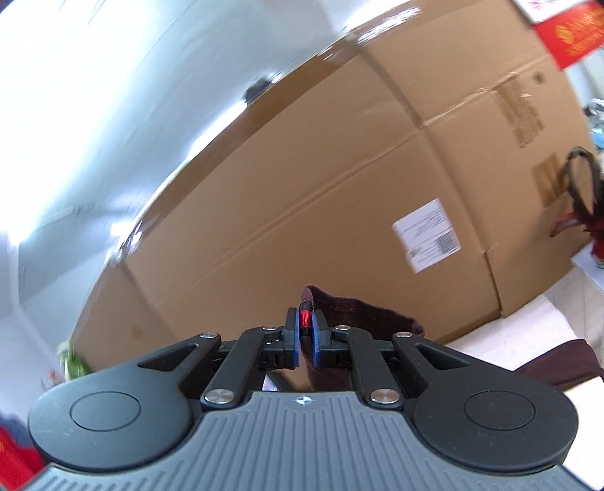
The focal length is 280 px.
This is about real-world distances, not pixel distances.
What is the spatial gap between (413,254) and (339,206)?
12.6 centimetres

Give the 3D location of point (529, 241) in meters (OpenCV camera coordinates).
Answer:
(0.353, -0.016, 0.343)

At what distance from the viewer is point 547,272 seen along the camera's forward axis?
0.359m

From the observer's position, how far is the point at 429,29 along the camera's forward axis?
0.262 m

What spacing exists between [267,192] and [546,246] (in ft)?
1.519

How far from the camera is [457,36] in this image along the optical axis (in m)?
0.256

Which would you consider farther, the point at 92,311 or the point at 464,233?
the point at 92,311

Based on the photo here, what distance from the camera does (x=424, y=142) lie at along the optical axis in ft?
1.053

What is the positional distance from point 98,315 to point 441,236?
937 millimetres

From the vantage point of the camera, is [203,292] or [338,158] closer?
[338,158]

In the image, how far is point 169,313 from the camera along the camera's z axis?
0.570 metres

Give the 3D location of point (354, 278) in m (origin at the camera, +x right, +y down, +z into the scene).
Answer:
(0.071, 0.039, 0.411)

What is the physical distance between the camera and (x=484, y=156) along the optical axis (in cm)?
31.2

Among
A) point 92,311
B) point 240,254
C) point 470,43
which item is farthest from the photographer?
point 92,311

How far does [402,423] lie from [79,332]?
119.2cm

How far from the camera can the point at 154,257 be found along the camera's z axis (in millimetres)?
513

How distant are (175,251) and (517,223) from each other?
58.0 centimetres

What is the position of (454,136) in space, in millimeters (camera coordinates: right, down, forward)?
(193, -150, 310)

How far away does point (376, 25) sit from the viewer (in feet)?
0.896

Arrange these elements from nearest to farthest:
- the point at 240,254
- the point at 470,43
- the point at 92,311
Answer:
the point at 470,43 → the point at 240,254 → the point at 92,311

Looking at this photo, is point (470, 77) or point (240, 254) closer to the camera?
point (470, 77)

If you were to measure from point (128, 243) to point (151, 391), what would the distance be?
1.962 feet

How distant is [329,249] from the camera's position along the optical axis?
1.317ft
